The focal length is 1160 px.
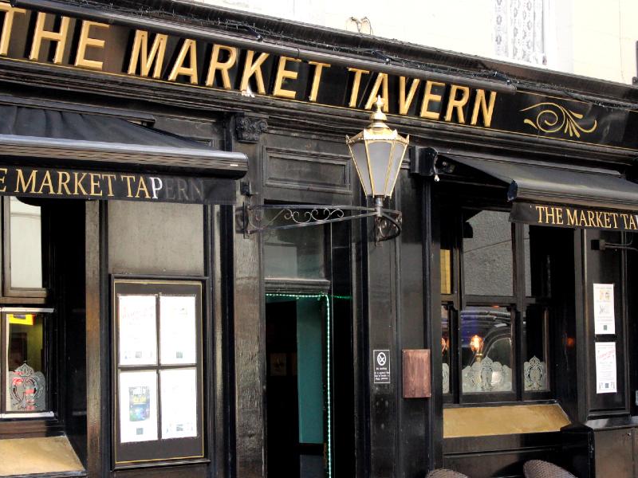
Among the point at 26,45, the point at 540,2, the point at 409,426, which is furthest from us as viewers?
the point at 540,2

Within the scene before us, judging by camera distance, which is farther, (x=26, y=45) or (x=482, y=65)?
(x=482, y=65)

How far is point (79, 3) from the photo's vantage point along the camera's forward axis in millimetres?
8373

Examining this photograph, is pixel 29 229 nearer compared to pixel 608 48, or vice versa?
pixel 29 229

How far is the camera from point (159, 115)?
910 cm

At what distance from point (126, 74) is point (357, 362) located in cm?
323

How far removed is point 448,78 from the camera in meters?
10.3

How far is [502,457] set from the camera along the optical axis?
11.1m

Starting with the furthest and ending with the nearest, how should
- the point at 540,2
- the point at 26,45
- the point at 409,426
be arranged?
the point at 540,2 > the point at 409,426 > the point at 26,45

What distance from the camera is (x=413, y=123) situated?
1058 centimetres

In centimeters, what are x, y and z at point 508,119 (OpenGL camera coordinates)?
(183, 115, -1127)

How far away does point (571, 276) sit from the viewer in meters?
12.1

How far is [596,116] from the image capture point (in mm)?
11977

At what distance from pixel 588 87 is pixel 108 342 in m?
5.92

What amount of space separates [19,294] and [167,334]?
1157 millimetres

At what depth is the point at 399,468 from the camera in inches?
405

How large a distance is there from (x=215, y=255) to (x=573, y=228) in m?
3.41

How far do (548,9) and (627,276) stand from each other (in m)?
3.00

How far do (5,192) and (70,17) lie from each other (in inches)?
63.3

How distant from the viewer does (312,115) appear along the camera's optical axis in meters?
9.89

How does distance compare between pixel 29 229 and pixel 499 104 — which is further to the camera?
pixel 499 104

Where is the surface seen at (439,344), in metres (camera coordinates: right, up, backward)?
(1.11, -0.97, -10.73)

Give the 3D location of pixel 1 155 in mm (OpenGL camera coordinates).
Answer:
(-1975, 519, -7243)
